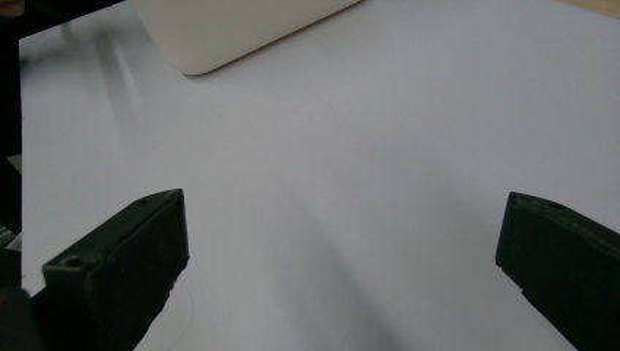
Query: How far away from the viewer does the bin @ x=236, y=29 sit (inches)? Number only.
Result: 11.7
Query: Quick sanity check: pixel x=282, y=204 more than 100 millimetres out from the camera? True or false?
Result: true
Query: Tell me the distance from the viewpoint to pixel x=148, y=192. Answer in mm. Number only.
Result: 240
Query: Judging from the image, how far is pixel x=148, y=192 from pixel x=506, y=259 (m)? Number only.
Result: 0.233
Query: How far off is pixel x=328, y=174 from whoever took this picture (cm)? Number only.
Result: 22.1
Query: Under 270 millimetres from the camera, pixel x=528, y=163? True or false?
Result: true
